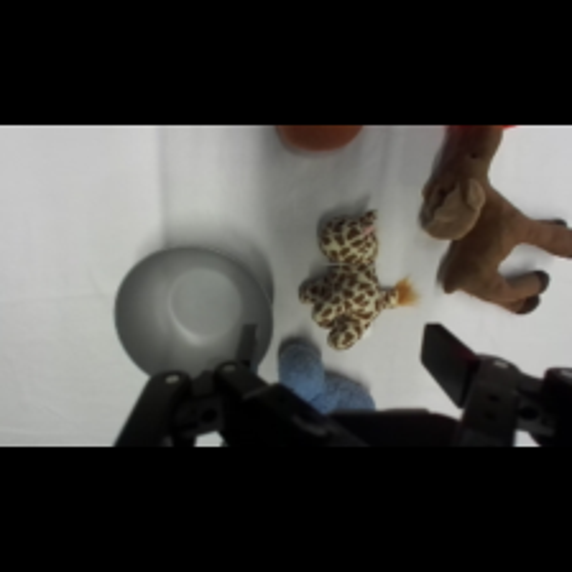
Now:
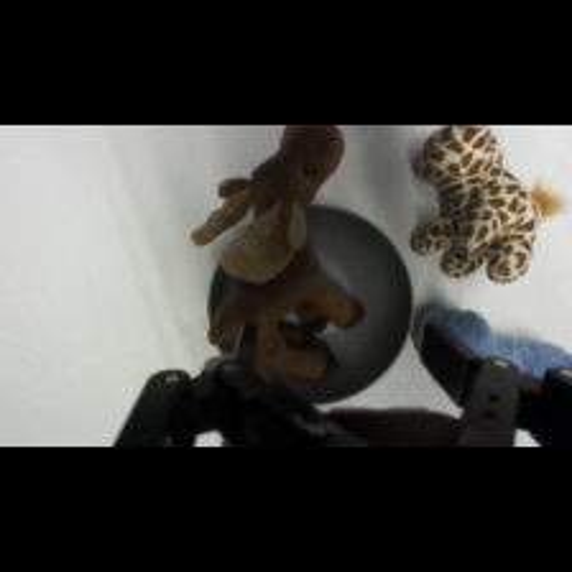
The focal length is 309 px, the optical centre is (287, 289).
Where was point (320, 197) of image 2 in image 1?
[239, 231]
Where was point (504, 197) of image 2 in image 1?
[354, 291]
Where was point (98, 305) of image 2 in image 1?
[29, 252]
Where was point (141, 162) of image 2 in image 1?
[95, 148]
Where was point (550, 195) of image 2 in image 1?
[411, 289]
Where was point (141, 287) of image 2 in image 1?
[71, 251]
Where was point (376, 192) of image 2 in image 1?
[284, 243]
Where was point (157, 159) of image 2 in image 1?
[109, 151]
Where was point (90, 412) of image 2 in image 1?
[5, 333]
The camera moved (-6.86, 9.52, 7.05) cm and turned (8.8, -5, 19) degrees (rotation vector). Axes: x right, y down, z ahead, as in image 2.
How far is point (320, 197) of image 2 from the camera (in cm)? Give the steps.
Match in image 1: (239, 231)
Lens distortion: small
With the camera's turn undone = (239, 231) rotated by (-8.8, 5, -19) degrees = (258, 293)
Disparity in y = 293 - 197 = 96 px
Pixels from centre = 293 - 289 = 4 px
Depth = (focal length · move down - pixels from centre · move ahead) / disparity = (309 · 9.52 - 4 · 7.05) / 96 = (2941.68 - 28.2) / 96 = 2913.48 / 96 = 30.3 cm
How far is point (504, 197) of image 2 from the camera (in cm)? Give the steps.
Match in image 1: (354, 291)
Lens distortion: small
With the camera's turn undone = (354, 291) rotated by (-8.8, 5, -19) degrees = (388, 311)
Disparity in x = 388 - 504 = -116 px
Pixels from centre = 388 - 287 = 101 px
Depth = (focal length · move right - pixels from centre · move ahead) / disparity = (309 · (-6.86) - 101 · 7.05) / (-116) = (-2119.74 - 712.05) / (-116) = -2831.79 / (-116) = 24.4 cm
